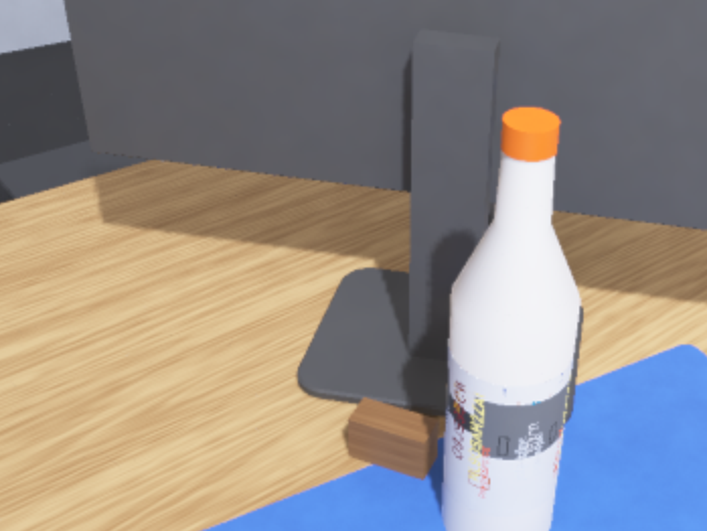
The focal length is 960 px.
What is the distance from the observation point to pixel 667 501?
662 millimetres

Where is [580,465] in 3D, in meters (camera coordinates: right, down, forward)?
(0.165, 0.147, 0.694)

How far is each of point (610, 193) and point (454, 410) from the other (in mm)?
212

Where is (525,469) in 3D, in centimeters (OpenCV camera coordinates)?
(10.5, 12.5, 58.6)

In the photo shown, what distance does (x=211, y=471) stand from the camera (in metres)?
0.71

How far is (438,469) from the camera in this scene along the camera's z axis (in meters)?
0.70

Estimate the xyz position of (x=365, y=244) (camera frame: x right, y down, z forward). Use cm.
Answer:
(1.2, -2.0, 94.0)

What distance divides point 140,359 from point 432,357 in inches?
9.18

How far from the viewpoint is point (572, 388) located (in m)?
0.75

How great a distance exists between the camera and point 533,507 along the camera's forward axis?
2.004 ft

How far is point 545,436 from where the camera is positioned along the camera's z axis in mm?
577

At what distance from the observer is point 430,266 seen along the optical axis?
2.396 feet

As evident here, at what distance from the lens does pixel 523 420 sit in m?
0.56

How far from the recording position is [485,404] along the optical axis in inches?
22.06
